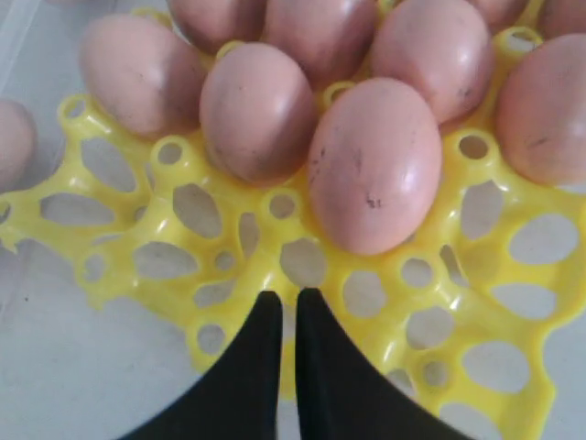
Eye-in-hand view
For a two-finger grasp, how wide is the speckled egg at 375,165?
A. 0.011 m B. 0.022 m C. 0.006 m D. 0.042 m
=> D
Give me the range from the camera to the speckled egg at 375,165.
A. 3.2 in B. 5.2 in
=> B
